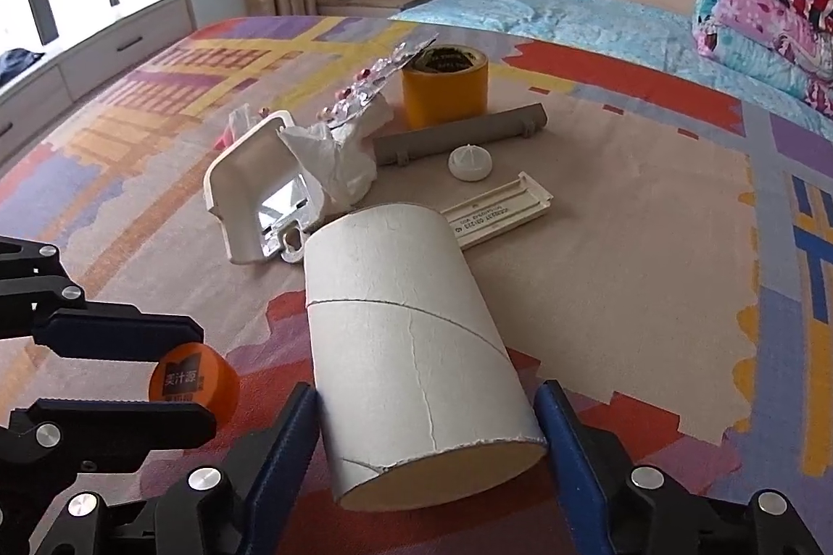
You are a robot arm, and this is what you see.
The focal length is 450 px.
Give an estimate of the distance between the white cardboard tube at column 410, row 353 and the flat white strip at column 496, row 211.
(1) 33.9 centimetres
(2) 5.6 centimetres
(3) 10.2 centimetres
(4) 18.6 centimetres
3
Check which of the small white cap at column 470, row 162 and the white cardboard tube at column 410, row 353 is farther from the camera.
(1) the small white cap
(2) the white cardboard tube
1
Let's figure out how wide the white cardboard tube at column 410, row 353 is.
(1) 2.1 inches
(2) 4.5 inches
1
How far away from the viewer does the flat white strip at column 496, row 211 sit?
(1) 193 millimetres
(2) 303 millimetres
1
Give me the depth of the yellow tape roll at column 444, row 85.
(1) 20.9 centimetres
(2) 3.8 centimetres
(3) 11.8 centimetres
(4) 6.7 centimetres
1
